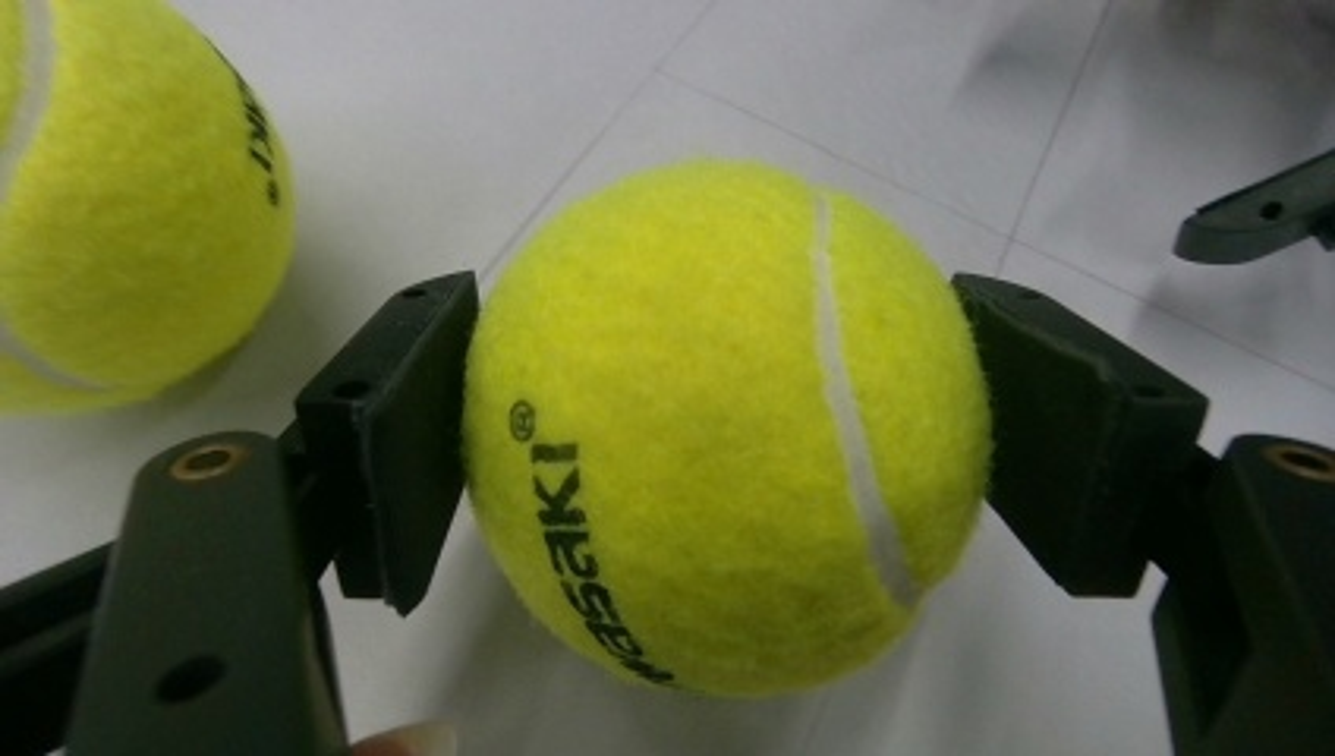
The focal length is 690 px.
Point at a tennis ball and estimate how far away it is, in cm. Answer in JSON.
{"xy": [728, 433], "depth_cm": 6.2}
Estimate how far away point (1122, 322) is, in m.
0.147
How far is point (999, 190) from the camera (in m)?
0.160
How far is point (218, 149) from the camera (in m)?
0.092
